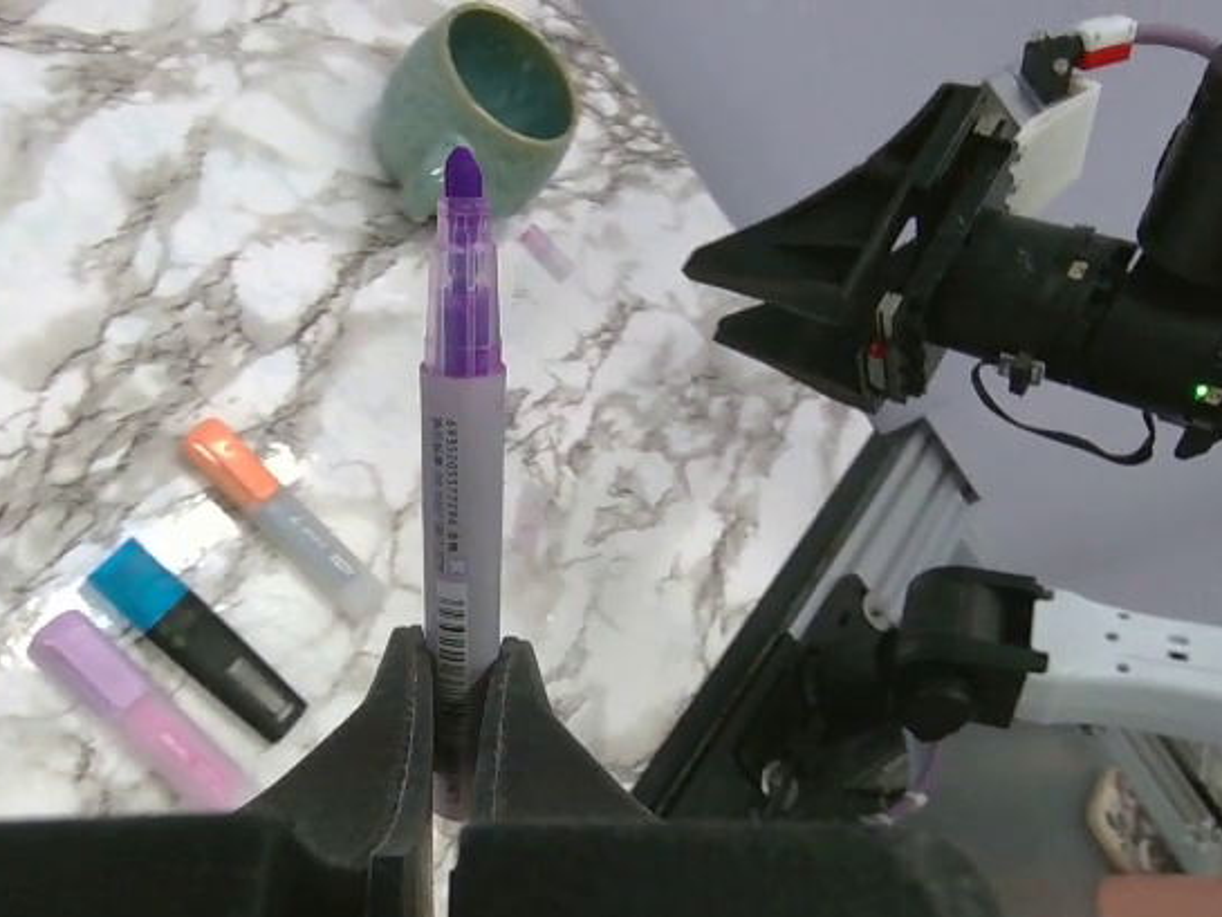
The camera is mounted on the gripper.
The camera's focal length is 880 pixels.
Query: How wide should I open the fingers to get around the marker at pixel [135, 584]?
Result: about 2.4 cm
Query: What length does the marker at pixel [135, 584] have?
Result: about 10.3 cm
Query: The marker at pixel [135, 584] — depth?
Result: about 35.9 cm
